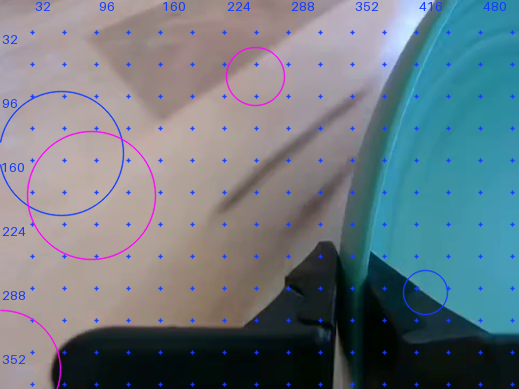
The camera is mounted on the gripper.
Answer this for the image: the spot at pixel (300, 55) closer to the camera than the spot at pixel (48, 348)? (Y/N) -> N
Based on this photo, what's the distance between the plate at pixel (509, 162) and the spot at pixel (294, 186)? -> Roughly 9.7 centimeters.
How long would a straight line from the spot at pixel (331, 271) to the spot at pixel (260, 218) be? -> Around 8.7 centimeters.
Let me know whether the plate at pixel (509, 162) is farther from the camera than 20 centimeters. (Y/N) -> N
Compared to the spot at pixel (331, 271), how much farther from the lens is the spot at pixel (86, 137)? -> About 5.4 centimeters further away.
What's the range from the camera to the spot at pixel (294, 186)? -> About 17.8 centimeters.
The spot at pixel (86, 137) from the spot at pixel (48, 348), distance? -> Straight line: 7.2 centimeters.
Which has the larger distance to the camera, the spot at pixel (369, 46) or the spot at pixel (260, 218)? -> the spot at pixel (369, 46)
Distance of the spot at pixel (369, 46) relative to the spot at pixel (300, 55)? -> Close to 6.5 centimeters.
